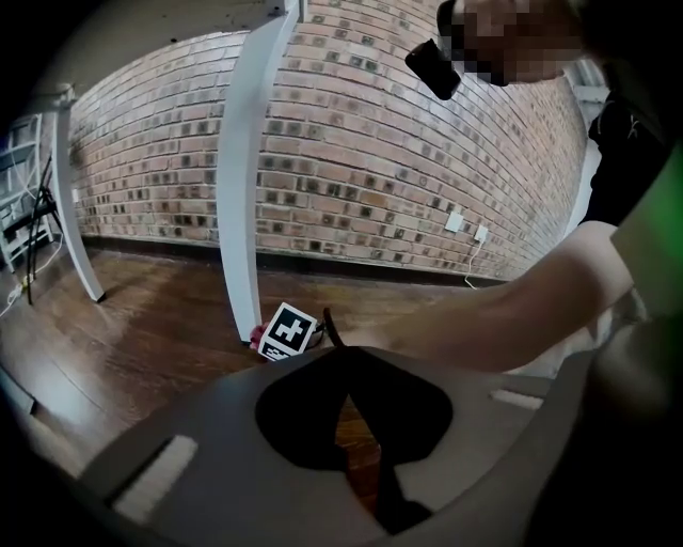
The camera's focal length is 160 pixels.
measured depth of the leg at (252,160) (mm):
202
true distance the brick wall at (372,160) to the spot at pixel (229,342) (mm):
749
viewer distance to the spot at pixel (317,316) (mm):
530
